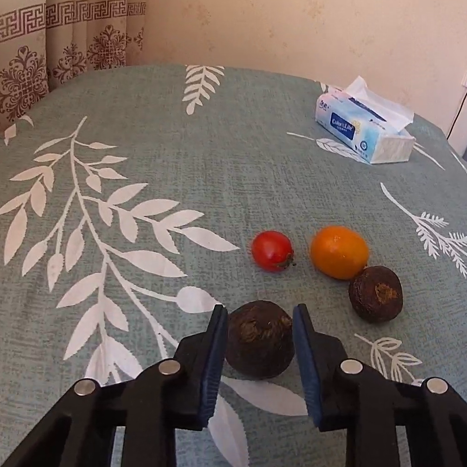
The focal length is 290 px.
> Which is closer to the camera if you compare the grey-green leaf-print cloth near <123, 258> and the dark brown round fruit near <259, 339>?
dark brown round fruit
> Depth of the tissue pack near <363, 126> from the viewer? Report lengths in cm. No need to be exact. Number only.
32
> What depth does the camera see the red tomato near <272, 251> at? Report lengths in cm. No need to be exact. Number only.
19
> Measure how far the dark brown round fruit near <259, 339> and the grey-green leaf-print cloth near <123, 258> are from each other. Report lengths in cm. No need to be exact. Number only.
11
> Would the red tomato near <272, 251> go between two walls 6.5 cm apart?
Yes
